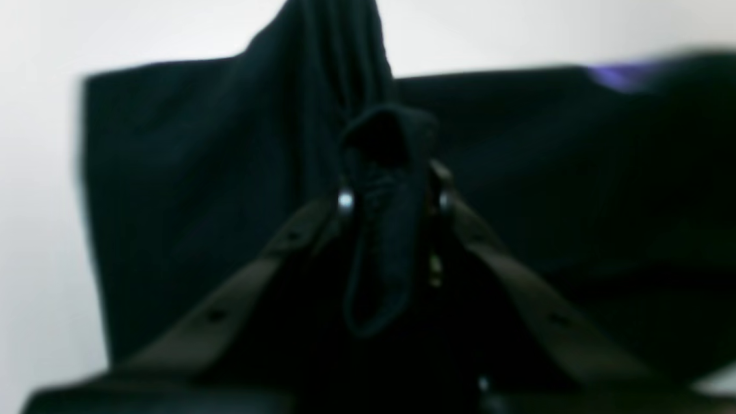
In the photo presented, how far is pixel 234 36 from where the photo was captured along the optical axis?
234 millimetres

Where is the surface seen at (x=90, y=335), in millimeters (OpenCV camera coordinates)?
(-144, 66, 189)

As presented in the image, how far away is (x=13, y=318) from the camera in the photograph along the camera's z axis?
18.7 cm

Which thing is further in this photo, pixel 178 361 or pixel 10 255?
pixel 10 255

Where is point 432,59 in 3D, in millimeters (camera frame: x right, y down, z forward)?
(46, -103, 245)

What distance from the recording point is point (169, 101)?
8.05 inches

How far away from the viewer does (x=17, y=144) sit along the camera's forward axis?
205 mm

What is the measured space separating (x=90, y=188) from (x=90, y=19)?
112 millimetres

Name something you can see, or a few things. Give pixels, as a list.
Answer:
- T-shirt [191,163]

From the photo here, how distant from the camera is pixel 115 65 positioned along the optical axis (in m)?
0.22

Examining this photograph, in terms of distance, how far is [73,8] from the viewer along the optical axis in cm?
22.4

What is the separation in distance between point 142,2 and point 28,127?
0.10m

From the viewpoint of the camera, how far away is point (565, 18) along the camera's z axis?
0.26 m

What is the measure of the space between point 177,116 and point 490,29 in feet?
0.71

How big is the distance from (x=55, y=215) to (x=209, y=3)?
159 mm

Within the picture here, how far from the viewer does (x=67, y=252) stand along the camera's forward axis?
0.20 m

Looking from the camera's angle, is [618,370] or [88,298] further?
[88,298]
